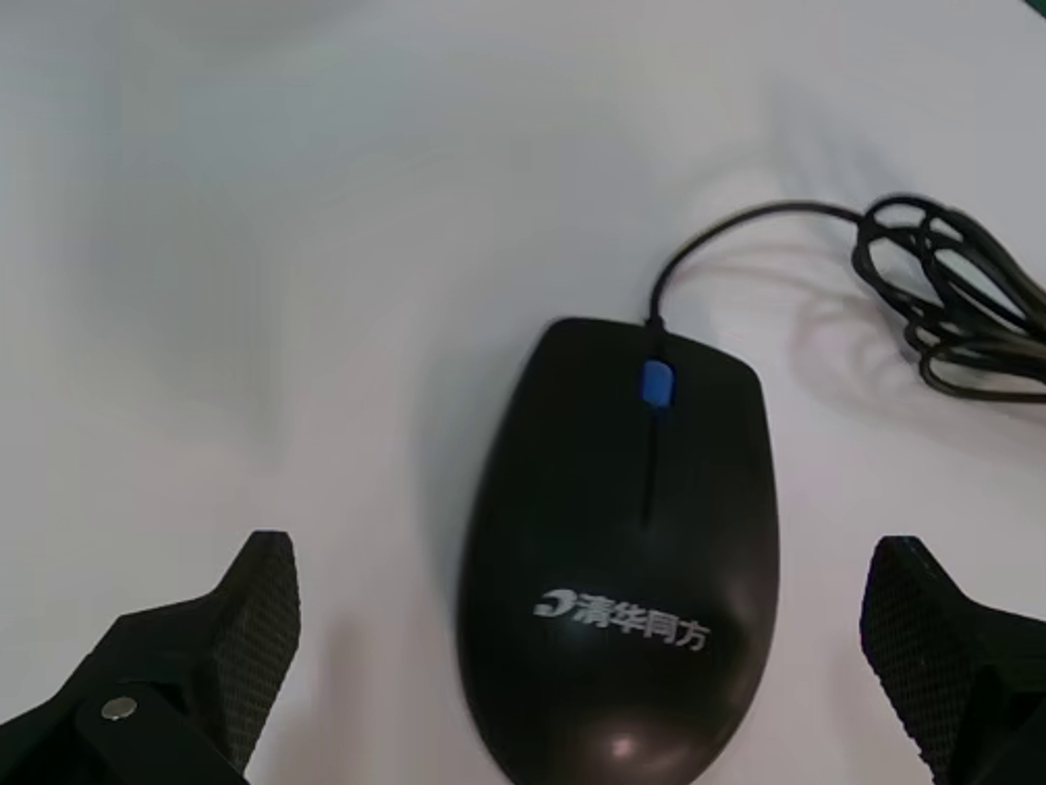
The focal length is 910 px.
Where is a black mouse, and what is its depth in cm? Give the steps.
Pixel: (621, 534)
Edges: (468, 543), (775, 604)
Apparent size = √((775 − 468)² + (604 − 543)²) = 313 px
Real size ≈ 6.3 cm
Distance from the camera = focal length × real size / apparent size = 910 × 6.3 / 313 = 18.3 cm
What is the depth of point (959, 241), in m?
0.225
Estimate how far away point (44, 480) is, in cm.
18.7
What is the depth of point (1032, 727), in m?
0.095
